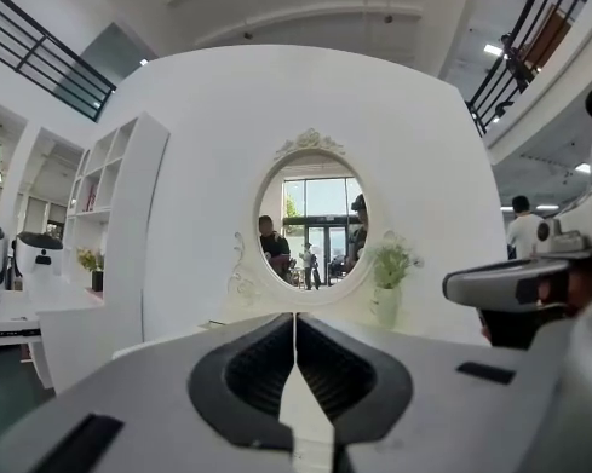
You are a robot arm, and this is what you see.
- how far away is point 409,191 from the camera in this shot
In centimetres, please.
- 64.2 centimetres
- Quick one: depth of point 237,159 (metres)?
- 0.843 metres
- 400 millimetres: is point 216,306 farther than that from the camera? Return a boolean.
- true
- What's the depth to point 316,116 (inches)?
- 30.9 inches
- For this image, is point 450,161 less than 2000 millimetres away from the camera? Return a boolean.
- true
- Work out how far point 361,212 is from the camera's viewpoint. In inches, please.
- 27.2 inches
